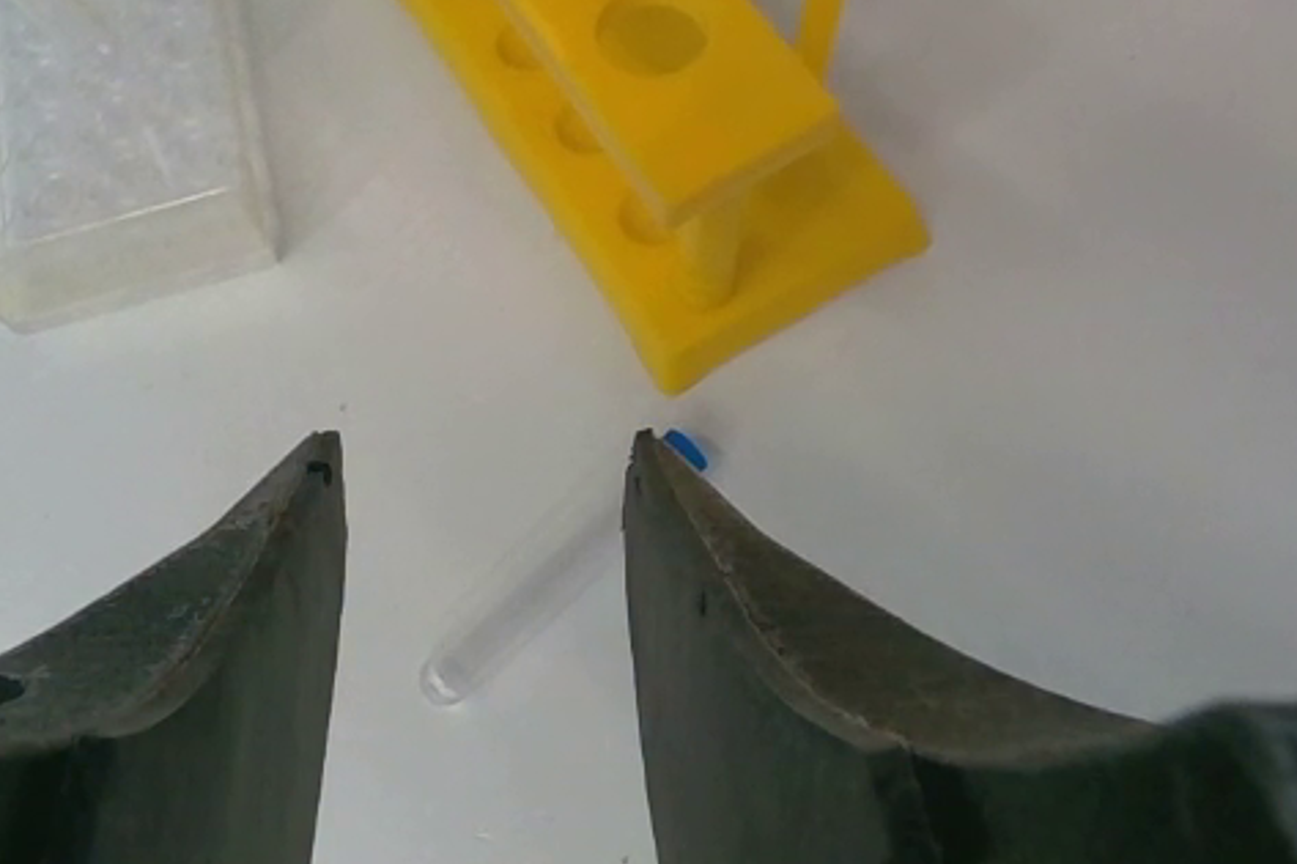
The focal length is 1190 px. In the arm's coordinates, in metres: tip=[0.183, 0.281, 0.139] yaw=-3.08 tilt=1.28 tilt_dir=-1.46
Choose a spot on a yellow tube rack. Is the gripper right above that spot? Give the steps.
Yellow tube rack: pixel (662, 116)
Going straight down, the gripper lands at: (571, 619)
Offset right in the picture ≈ 0.025 m
Offset up in the picture ≈ 0.079 m
Picture right, in the arm's axes = (cos(yaw), sin(yaw)) = (cos(-3.08), sin(-3.08)) = (-0.998, -0.062)
Picture up, in the arm's axes = (-sin(yaw), cos(yaw)) = (0.062, -0.998)
Move = offset right · picture right + offset up · picture up = 0.025 · (-0.998, -0.062) + 0.079 · (0.062, -0.998) = (-0.020, -0.080) m
New position = tip + move = (0.183, 0.281) + (-0.020, -0.080) = (0.163, 0.201) m
Distance to move = √((-0.020)² + (-0.080)²) = 0.082 m
Lined up (within 0.02 m)? 0.082 ≥ 0.02, so no
